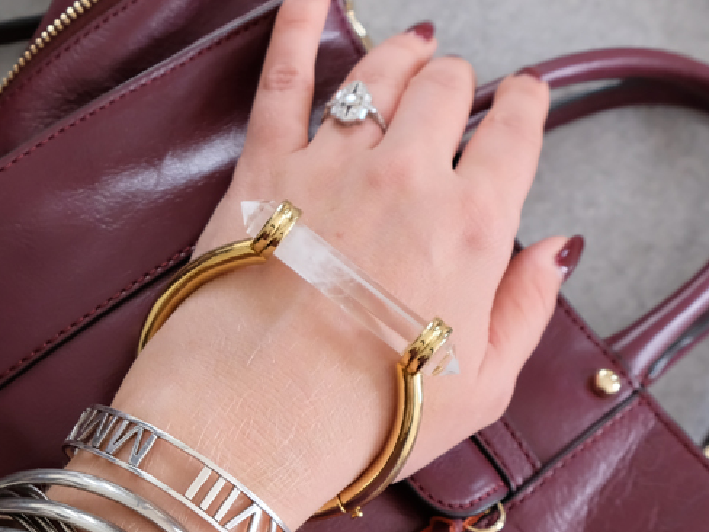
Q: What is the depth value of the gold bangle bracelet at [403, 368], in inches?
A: About 12.4 in.
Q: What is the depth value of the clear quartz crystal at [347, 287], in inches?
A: About 12.2 in.
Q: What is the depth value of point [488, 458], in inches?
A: About 14.2 in.
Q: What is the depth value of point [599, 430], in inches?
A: About 14.4 in.
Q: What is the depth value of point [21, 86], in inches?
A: About 14.6 in.
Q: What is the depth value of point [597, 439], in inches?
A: About 14.4 in.
